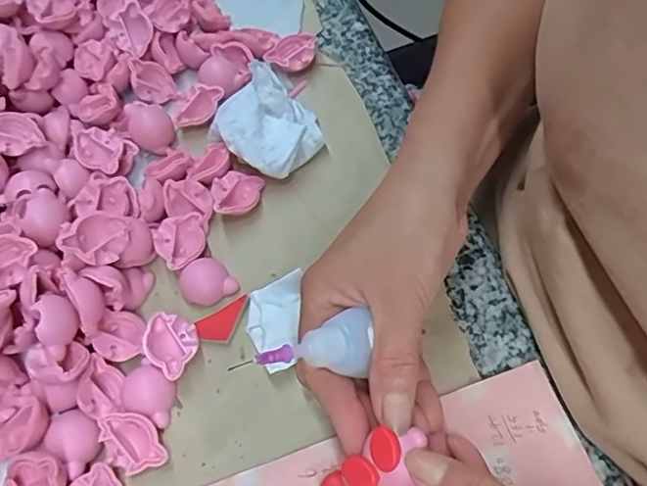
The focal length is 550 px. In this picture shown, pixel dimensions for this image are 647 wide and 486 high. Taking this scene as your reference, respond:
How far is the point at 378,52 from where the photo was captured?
1.281 ft

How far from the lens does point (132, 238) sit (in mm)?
308

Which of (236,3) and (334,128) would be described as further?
(236,3)

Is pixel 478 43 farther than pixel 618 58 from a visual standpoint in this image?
Yes

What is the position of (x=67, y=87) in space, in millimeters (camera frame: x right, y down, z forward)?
(-175, -106, 372)

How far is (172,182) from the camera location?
1.089 ft

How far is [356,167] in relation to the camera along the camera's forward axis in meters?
0.35

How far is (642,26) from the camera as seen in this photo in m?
0.19

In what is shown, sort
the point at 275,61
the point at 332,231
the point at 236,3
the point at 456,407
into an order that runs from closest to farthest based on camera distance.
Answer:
1. the point at 456,407
2. the point at 332,231
3. the point at 275,61
4. the point at 236,3

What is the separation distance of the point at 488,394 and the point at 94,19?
0.36 m

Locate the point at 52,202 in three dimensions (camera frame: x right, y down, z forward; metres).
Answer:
(-0.154, -0.023, 0.311)

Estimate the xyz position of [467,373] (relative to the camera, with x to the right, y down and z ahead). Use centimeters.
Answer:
(7.6, 6.9, 28.8)

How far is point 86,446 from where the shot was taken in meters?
0.28

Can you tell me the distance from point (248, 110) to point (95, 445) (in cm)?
20.6

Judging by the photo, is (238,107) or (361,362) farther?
(238,107)

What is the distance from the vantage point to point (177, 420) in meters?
0.29

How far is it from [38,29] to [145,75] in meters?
0.08

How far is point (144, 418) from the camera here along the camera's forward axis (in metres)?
0.28

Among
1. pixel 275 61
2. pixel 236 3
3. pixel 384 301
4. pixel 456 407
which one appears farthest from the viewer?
pixel 236 3

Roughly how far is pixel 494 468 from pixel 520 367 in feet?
0.17

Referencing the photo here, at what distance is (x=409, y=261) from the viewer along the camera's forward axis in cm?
24.4

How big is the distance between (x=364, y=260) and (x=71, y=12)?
0.957ft

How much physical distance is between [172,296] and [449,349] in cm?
16.5
